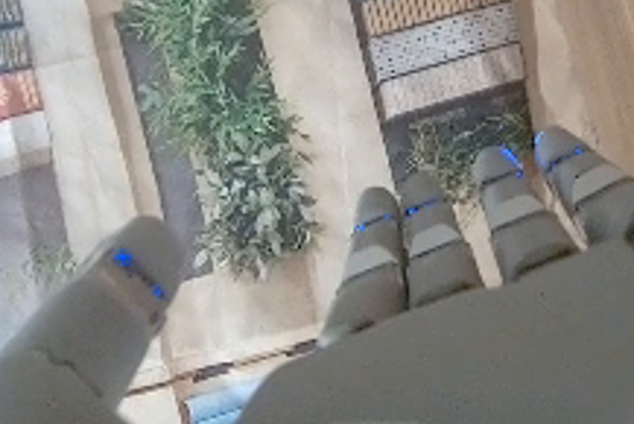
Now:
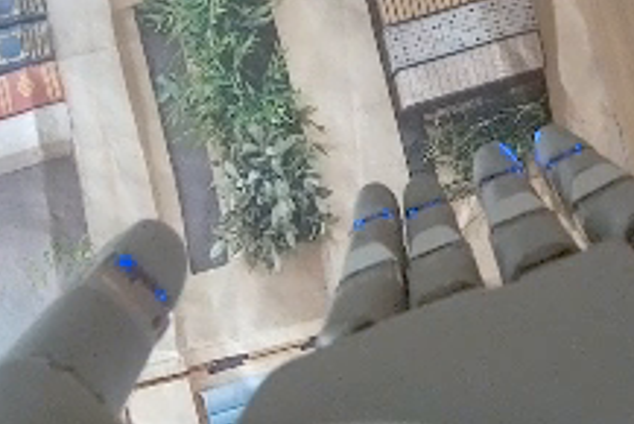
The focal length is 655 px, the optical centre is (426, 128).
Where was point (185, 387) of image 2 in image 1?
[169, 396]
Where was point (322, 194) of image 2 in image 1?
[307, 203]
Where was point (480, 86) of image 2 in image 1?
[462, 97]
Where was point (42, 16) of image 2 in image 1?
[18, 22]
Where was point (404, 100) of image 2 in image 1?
[389, 110]
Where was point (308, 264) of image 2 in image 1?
[293, 273]
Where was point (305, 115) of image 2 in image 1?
[290, 124]
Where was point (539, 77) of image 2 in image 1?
[520, 88]
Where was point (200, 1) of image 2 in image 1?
[183, 10]
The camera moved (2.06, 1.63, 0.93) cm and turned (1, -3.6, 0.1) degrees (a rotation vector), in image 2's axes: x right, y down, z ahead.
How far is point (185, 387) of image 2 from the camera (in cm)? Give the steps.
Same point in image 1: (169, 396)
Lens distortion: small, but non-square pixels can throw off triangulation
Depth: about 51.8 cm
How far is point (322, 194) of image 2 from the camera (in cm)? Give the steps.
Same point in image 1: (307, 203)
Lens distortion: small, but non-square pixels can throw off triangulation
Depth: about 52.2 cm
